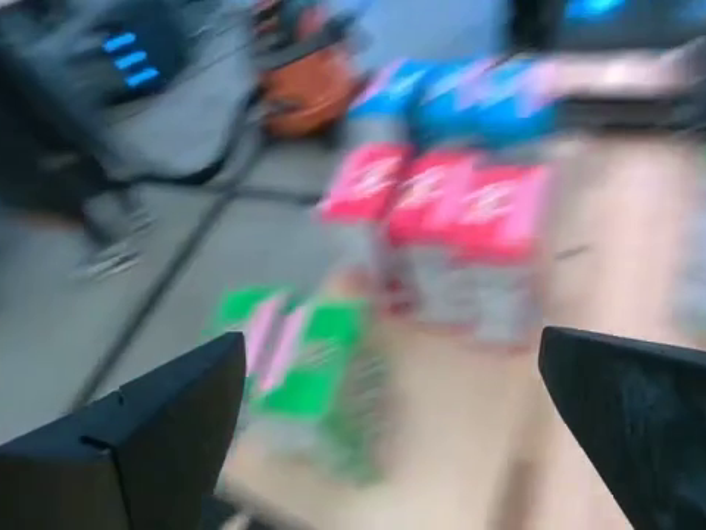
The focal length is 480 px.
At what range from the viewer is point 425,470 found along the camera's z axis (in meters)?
0.325

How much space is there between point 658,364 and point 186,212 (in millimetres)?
2258

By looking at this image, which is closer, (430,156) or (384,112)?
(430,156)

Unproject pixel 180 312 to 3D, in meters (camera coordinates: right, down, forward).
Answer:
(-0.648, 0.180, 1.775)

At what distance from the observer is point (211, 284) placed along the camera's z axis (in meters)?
1.819

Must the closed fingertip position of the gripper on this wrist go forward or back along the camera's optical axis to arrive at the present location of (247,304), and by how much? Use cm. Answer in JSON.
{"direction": "forward", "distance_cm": 18.7}

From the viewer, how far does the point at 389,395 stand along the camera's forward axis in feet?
1.211

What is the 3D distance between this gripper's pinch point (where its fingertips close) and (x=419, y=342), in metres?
0.286

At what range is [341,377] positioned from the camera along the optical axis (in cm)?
25.5

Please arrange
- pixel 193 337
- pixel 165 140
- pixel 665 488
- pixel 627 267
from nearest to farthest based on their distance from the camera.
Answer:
pixel 665 488 < pixel 627 267 < pixel 193 337 < pixel 165 140

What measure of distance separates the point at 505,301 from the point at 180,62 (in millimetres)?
3261

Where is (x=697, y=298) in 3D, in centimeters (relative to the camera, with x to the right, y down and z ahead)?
(36.4, 3.5, 50.2)

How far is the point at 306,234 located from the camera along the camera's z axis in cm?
184.6

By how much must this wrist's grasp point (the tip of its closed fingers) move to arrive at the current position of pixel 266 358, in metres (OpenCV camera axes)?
(-0.057, 0.032, 0.157)

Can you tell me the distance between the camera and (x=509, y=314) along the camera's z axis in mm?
323

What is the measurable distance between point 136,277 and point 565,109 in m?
1.782

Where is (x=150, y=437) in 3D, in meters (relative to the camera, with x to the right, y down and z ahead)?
(-0.028, 0.024, 0.065)

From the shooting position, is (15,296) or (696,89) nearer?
(696,89)

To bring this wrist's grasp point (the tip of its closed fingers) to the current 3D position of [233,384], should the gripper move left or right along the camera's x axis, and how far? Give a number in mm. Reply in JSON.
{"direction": "left", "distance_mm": 33}

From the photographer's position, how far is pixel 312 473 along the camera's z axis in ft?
1.132

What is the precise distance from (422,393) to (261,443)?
130mm

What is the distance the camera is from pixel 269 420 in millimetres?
275

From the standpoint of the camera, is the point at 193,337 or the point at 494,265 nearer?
the point at 494,265

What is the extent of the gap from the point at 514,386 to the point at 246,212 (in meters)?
1.817

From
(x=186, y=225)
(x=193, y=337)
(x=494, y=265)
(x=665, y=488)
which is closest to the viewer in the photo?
(x=665, y=488)

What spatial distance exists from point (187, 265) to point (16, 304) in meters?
0.871

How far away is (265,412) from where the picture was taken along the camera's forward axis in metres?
0.259
